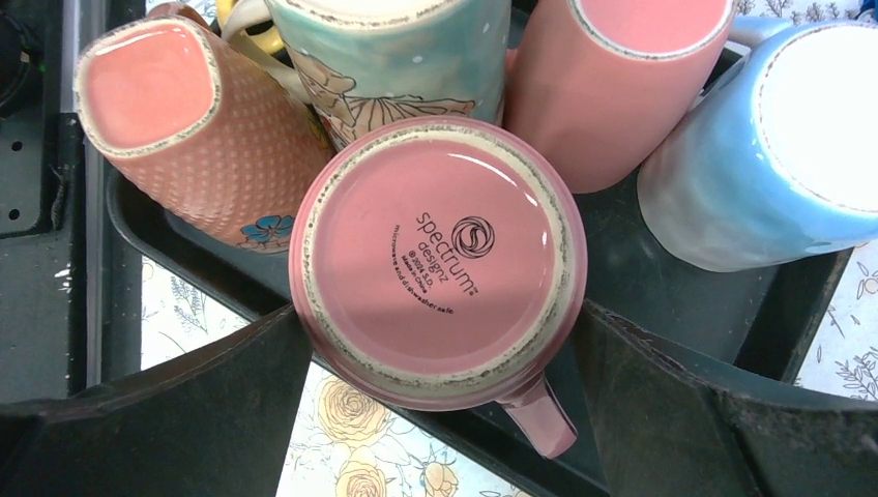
Prompt: With a left-right mirroring error, which side of the gripper would the pink mug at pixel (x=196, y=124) show up on in the camera image, left or right?
Response: Right.

Prompt: Which way does the black tray at pixel (x=741, y=316) travel if it's shoved inward, toward the photo's middle, right or left?
Response: Left.

